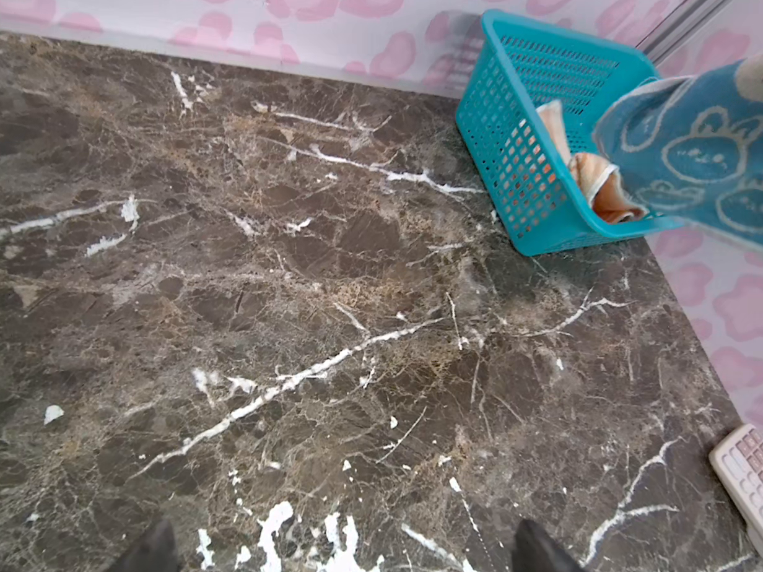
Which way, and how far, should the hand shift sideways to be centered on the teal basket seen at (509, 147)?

0.183 meters to the right

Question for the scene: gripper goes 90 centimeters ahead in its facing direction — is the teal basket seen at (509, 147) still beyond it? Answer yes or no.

No

